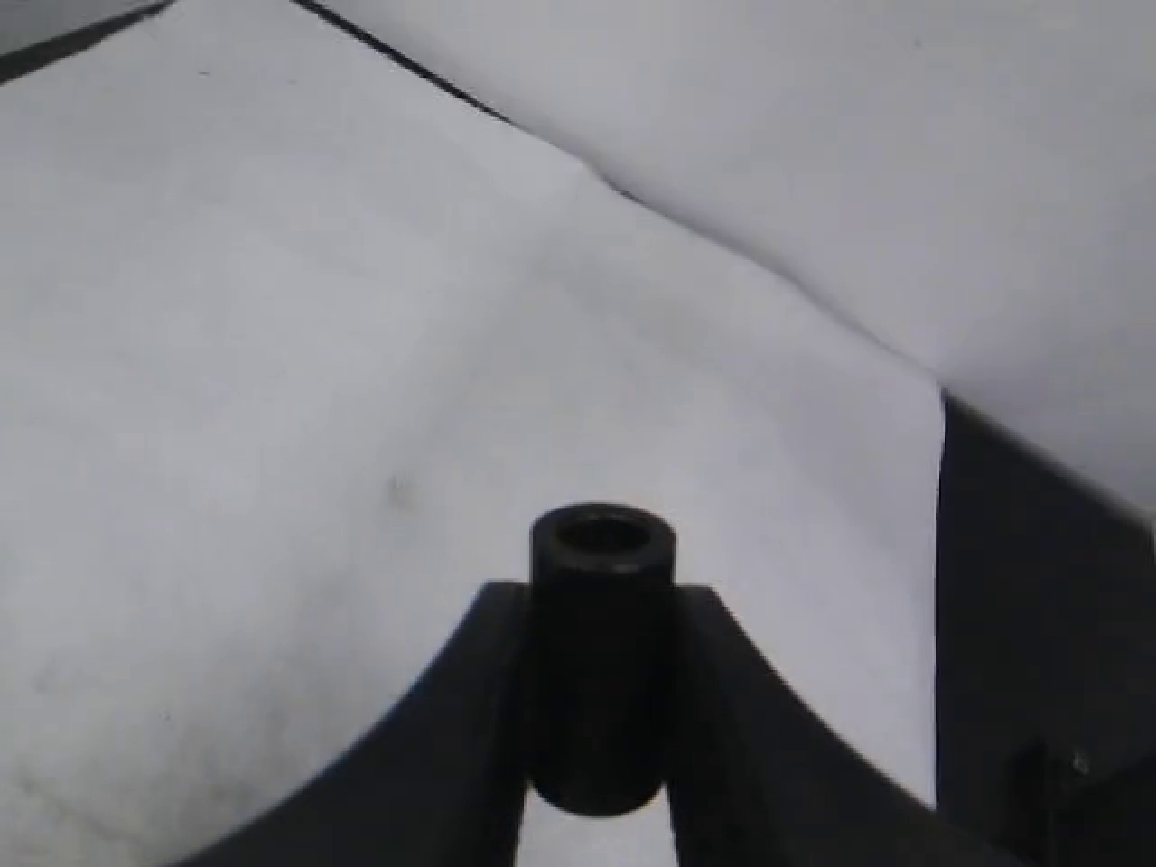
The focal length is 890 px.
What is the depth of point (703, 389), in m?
0.556
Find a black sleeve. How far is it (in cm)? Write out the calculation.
Pixel: (600, 672)
Edges: (591, 815), (610, 505)
Apparent size = sqrt((610 - 591)**2 + (815 - 505)**2) = 311 px
Physical size ~ 3.6 cm
Distance from the camera = focal length * physical size / apparent size = 890 * 3.6 / 311 = 10.3 cm
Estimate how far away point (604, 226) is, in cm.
63.6
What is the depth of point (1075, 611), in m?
0.559
